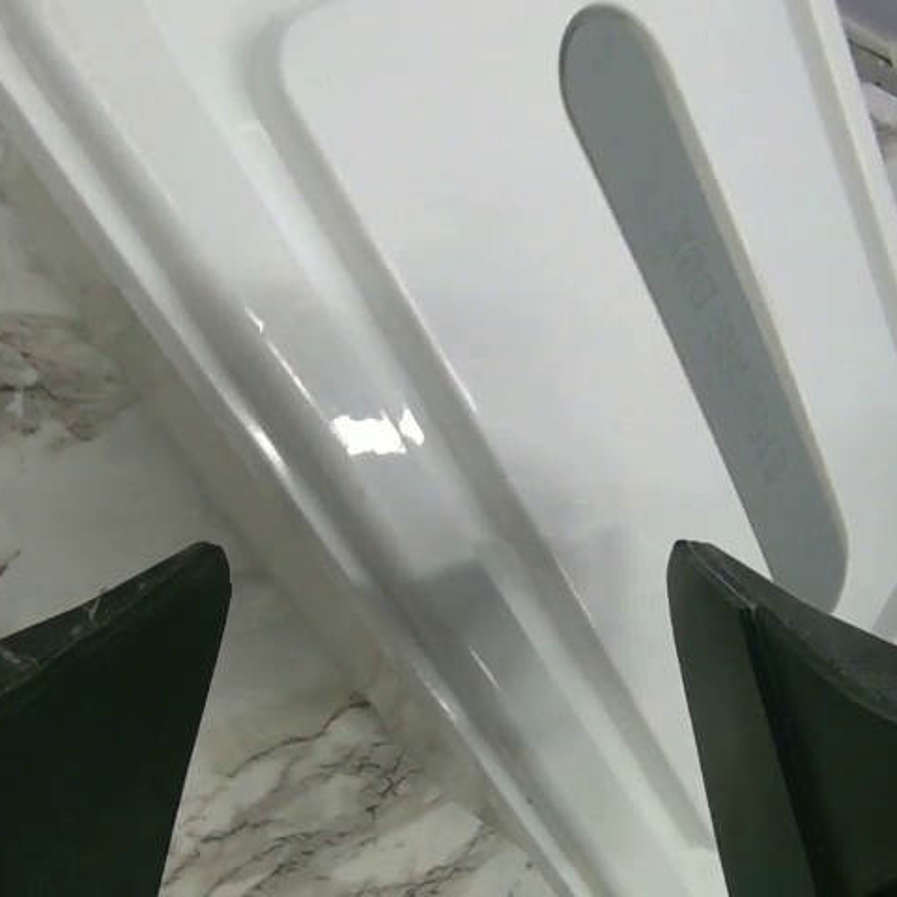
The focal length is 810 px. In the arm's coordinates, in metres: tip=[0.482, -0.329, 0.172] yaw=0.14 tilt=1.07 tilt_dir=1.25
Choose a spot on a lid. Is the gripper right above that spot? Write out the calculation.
Lid: pixel (492, 232)
Going straight down, the gripper lands at: (452, 560)
Offset right in the picture ≈ 0.004 m
Offset up in the picture ≈ 0.060 m
Picture right, in the arm's axes = (cos(yaw), sin(yaw)) = (cos(0.14), sin(0.14)) = (0.990, 0.140)
Picture up, in the arm's axes = (-sin(yaw), cos(yaw)) = (-0.140, 0.990)
Move = offset right × picture right + offset up × picture up = 0.004 × (0.990, 0.140) + 0.060 × (-0.140, 0.990) = (-0.004, 0.060) m
Goal = tip + move = (0.482, -0.329) + (-0.004, 0.060) = (0.478, -0.269) m
Length of the move = √((-0.004)² + 0.060²) = 0.060 m
Lined up (within 0.02 m)? 0.060 ≥ 0.02, so no
